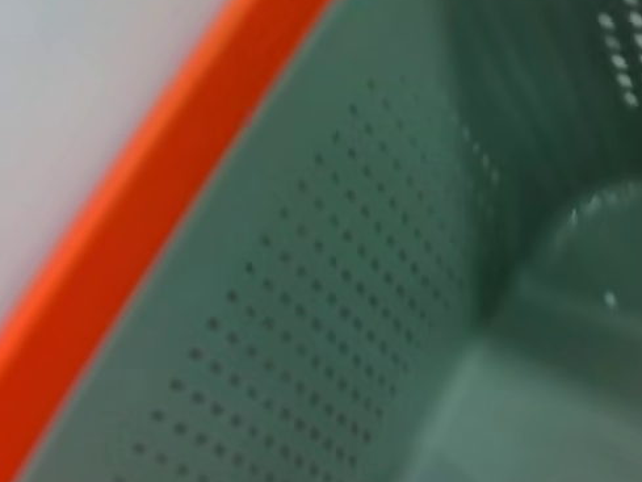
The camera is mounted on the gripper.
Checking: how far is the point at x=546, y=469 from my camera right now?
A. 12.1 cm
B. 30.8 cm
C. 19.3 cm
=> B
Next, the distance between the point at x=259, y=418 and the point at x=525, y=191.
A. 20.9 cm
B. 14.7 cm
C. 29.9 cm
D. 10.3 cm
=> B
Am I right that the point at x=424, y=300 is closer to the camera than the point at x=259, y=418, or not?
A. Yes
B. No
=> B
Calculate the distance from the point at x=424, y=300 to the point at x=554, y=134.
A. 8.4 cm
B. 2.1 cm
C. 4.2 cm
D. 16.6 cm
=> A
Compute the depth of the point at x=554, y=134 in camera coordinates.
A. 31.7 cm
B. 19.4 cm
=> A
Checking: how far is the point at x=612, y=472 from my camera right now?
A. 44.6 cm
B. 19.7 cm
C. 29.6 cm
=> C
